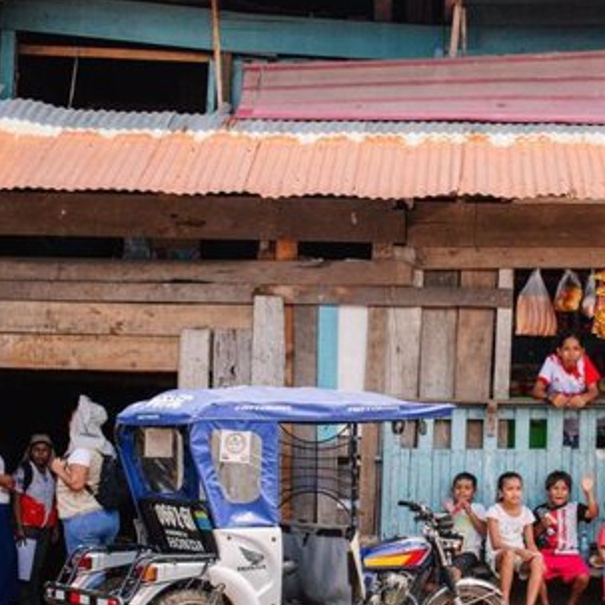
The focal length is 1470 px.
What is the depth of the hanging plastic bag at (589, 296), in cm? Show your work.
Endpoints: (593, 270), (587, 317)
Physical span ≈ 37.5 cm
Span in pixels = √((593 - 587)² + (317 - 270)²) = 47 px
Depth = focal length × physical span / span in pixels = 1470 × 37.5 / 47 = 1172.9 cm
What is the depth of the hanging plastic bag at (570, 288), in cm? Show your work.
Endpoints: (573, 270), (565, 313)
Physical span ≈ 34.3 cm
Span in pixels = √((573 - 565)² + (313 - 270)²) = 44 px
Depth = focal length × physical span / span in pixels = 1470 × 34.3 / 44 = 1145.9 cm
